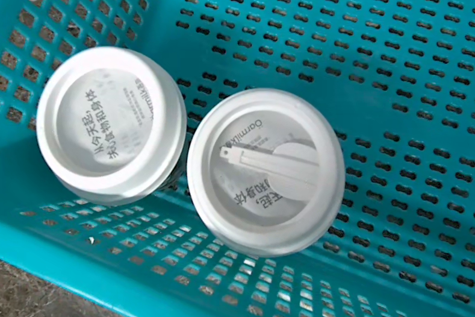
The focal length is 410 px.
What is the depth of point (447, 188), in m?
0.241
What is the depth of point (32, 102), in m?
0.208
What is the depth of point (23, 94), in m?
0.254
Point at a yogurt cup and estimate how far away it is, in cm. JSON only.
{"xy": [264, 159], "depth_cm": 18.5}
